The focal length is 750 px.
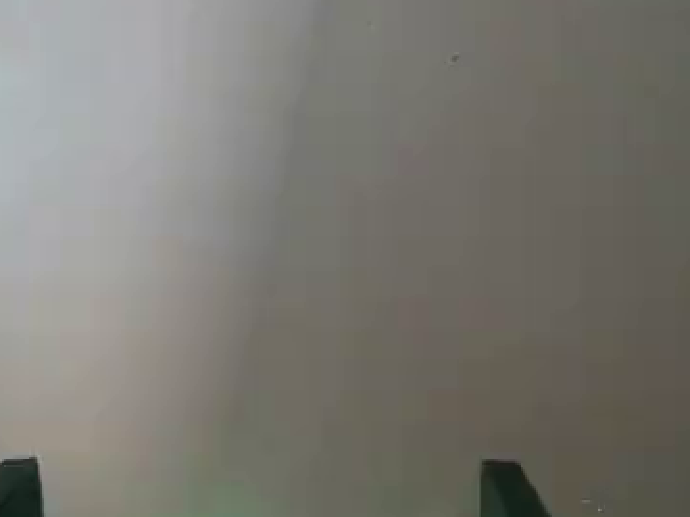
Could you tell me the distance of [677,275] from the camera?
602 millimetres

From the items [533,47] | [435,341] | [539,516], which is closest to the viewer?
[539,516]

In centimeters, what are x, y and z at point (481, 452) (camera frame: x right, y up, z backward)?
(11.6, -16.6, -65.9)

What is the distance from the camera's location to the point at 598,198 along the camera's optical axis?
581 mm

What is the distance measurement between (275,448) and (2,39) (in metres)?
0.405

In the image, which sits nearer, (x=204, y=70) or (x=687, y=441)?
(x=204, y=70)

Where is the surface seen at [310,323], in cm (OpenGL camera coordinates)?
(-2.9, -5.3, -62.0)

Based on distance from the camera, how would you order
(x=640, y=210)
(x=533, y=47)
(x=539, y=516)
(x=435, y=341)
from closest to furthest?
(x=539, y=516), (x=533, y=47), (x=640, y=210), (x=435, y=341)

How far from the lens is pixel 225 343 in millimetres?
627

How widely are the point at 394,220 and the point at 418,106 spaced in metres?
0.091

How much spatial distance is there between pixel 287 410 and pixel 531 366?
20.8cm

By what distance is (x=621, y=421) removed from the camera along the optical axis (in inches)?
25.46

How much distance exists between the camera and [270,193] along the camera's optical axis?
0.583 m

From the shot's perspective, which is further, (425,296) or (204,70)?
(425,296)

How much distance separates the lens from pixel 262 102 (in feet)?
1.833

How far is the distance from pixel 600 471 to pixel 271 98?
1.390 ft

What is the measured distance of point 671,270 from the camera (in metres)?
0.600

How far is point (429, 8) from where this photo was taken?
0.534 metres

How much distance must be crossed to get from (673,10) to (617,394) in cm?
31.0

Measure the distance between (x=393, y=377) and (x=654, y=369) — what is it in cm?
21.4

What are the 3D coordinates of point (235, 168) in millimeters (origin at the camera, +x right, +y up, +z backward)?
(-86, 71, -576)

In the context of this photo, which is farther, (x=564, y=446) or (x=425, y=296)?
(x=564, y=446)

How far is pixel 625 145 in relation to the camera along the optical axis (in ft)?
1.859
